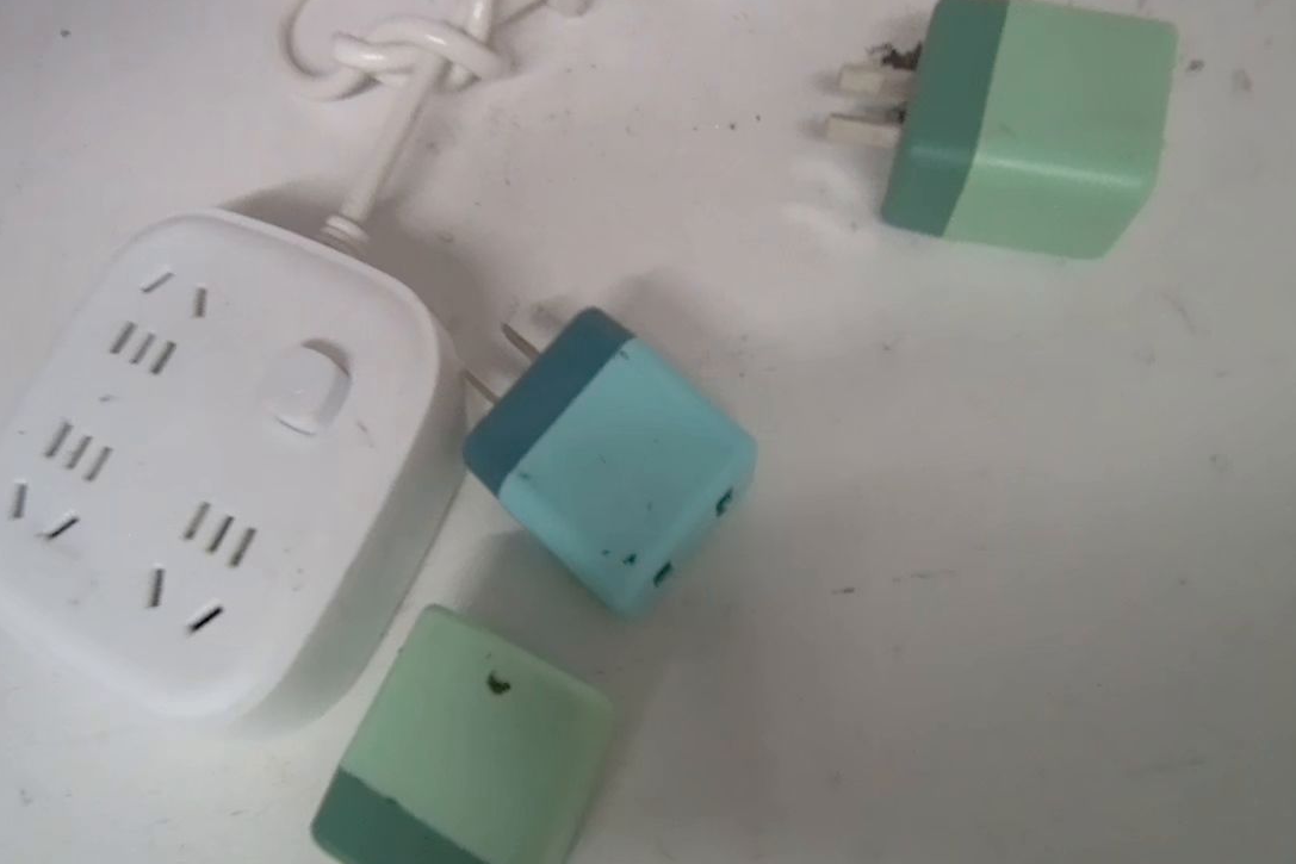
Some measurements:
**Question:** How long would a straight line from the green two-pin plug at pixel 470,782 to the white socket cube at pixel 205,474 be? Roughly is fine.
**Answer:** 8 centimetres.

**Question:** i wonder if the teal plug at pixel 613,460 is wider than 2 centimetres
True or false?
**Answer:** True.

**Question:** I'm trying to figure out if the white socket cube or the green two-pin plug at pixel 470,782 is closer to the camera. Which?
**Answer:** The green two-pin plug.

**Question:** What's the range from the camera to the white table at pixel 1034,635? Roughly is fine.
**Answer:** 15 centimetres.

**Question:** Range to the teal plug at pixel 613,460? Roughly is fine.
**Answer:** 15 centimetres.

